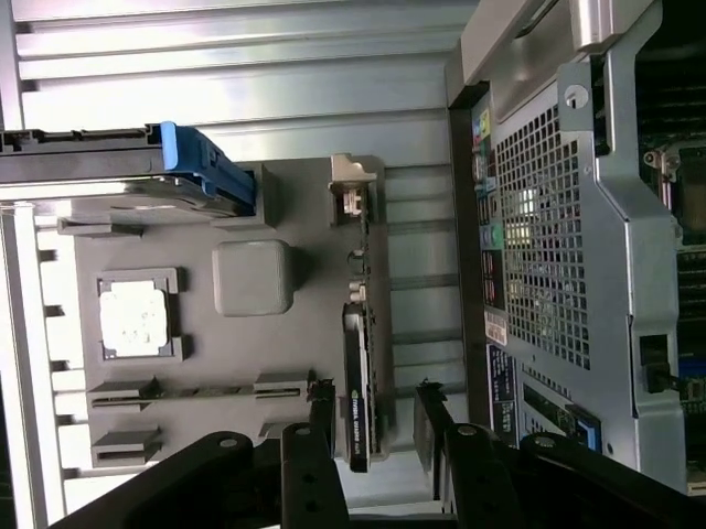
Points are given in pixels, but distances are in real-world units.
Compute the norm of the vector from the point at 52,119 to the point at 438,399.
33.1 cm
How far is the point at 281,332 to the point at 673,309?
22.7 cm
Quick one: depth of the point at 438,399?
13.3 cm
